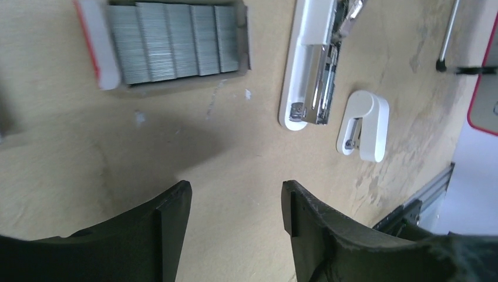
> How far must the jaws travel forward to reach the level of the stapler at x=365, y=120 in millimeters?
Around 93 millimeters to go.
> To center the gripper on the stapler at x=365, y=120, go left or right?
right
